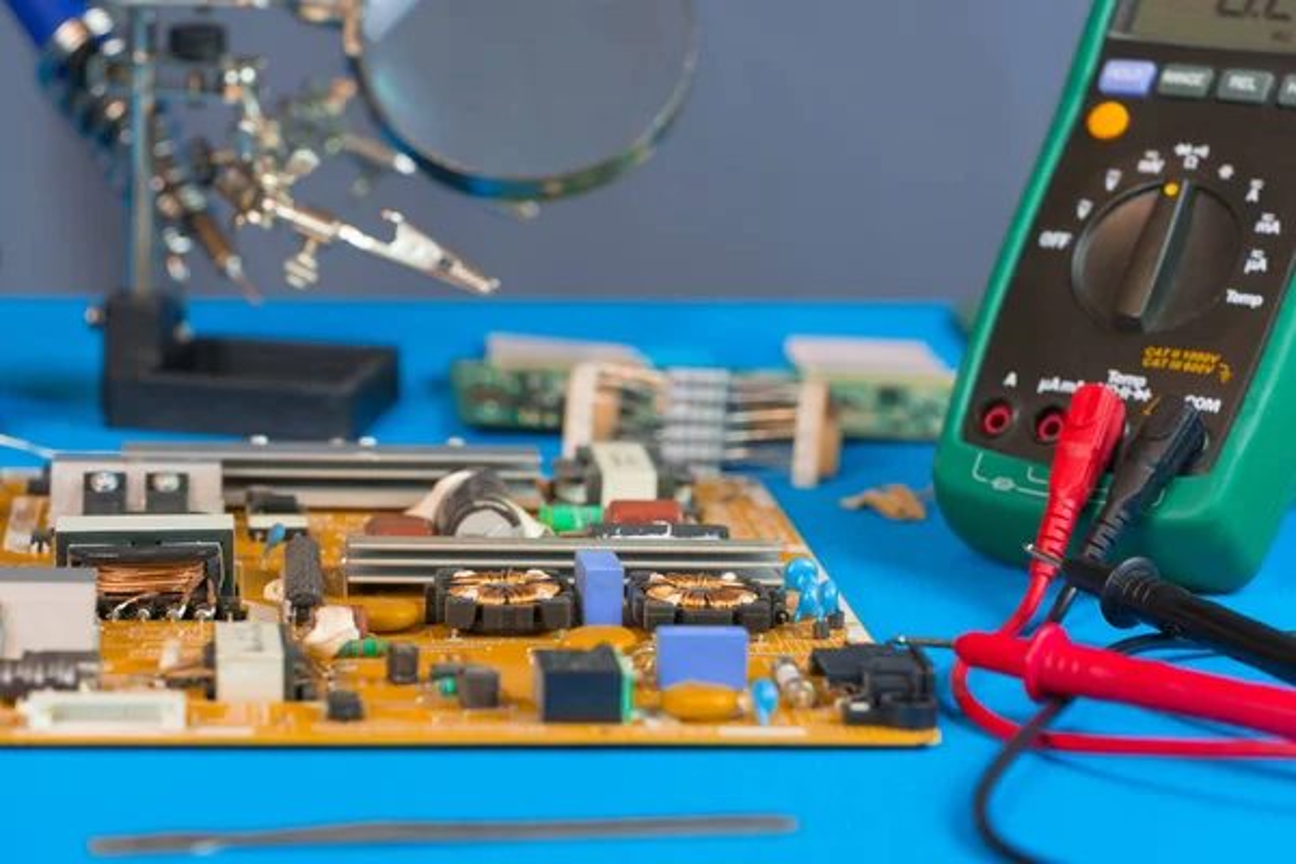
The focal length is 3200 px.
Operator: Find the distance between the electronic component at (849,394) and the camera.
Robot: It's 96.0 centimeters away.
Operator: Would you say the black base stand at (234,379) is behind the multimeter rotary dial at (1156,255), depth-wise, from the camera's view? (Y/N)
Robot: Y.
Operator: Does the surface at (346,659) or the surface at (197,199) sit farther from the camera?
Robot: The surface at (197,199) is more distant.
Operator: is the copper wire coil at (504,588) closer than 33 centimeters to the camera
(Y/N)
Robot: N.
